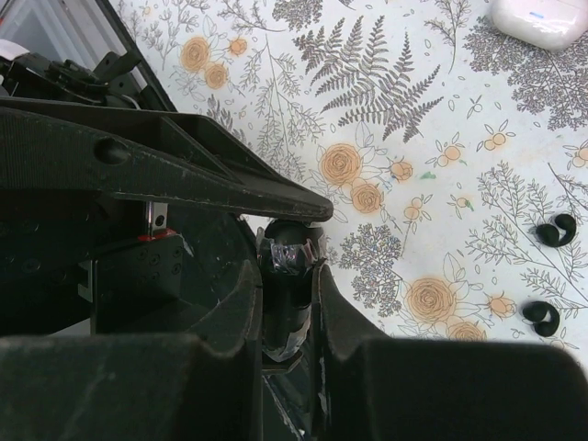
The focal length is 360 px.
If this photo were flipped left-to-right, on which side would the small dark rounded earbud at pixel (536, 311) appear, left or right? Answer: left
From the middle of the image, which direction, left or right, should a sideways sweep go so that it reaches the border having never met the white charging case at pixel (549, 25)? Answer: left
